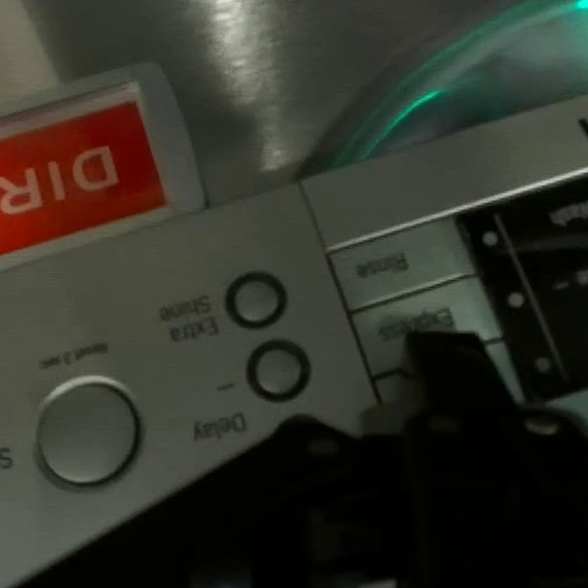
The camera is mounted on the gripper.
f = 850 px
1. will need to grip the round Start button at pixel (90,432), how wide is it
Around 2 centimetres across.
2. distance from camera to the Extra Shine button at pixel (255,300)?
The camera is 18 centimetres from the Extra Shine button at pixel (255,300).
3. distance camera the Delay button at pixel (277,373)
The depth is 18 centimetres.
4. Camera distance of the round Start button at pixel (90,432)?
The depth is 18 centimetres.
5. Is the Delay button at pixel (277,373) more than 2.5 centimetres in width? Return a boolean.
false
